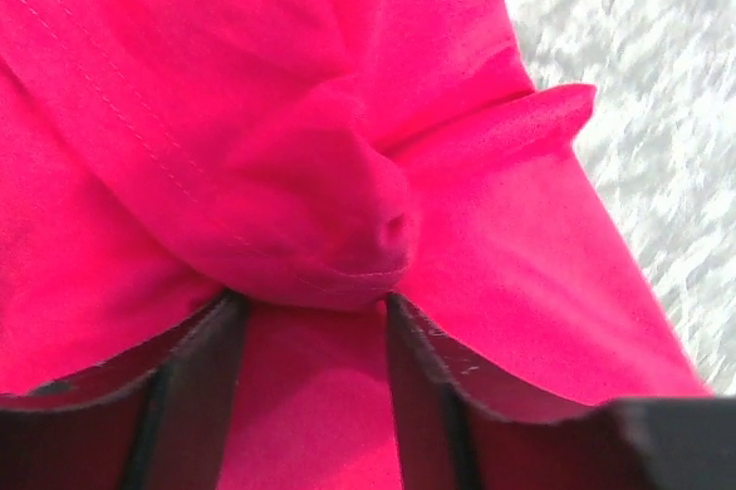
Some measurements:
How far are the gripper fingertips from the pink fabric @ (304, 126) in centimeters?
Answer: 5.2 cm
